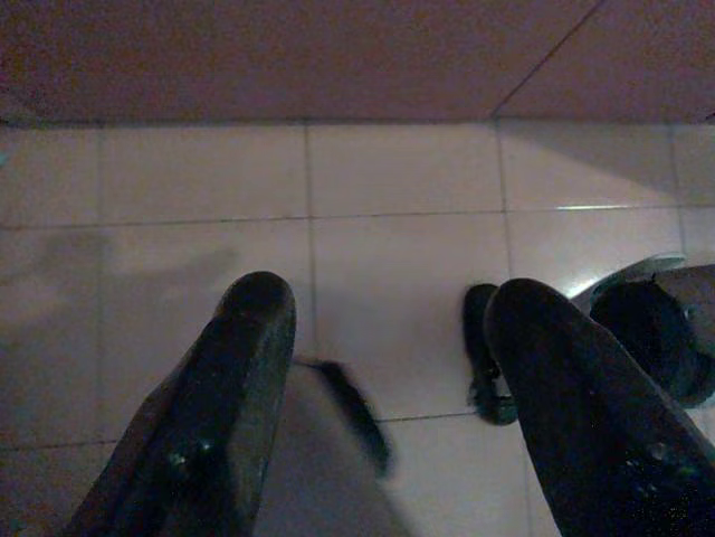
Which one is deeper in the image, point (530,45) or point (570,449)? point (530,45)
Could you estimate how far point (226,274) is from the camera? I need it in centimetres. Roughly is fine. Digits only. 61
Which of these is closer to the viewer: point (514,322) or point (464,81)? point (514,322)
For this image, determine the depth of point (666,501). I need it in centimetres. Roughly is fine. Digits only. 5
From the camera, how far is point (49,110)? I need it in centimetres. Roughly is fine. Digits only. 58
